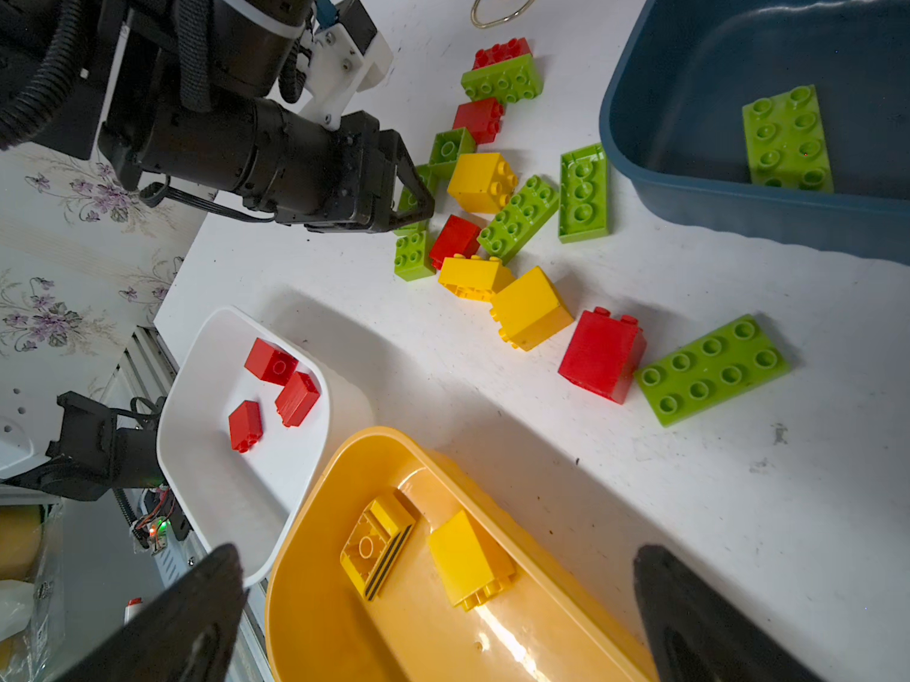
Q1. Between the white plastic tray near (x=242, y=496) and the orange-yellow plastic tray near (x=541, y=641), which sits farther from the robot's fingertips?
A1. the white plastic tray

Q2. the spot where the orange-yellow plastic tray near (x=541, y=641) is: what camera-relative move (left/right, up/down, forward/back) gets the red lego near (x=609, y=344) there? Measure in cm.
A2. 3.6 cm to the left, then 15.7 cm down, then 0.6 cm forward

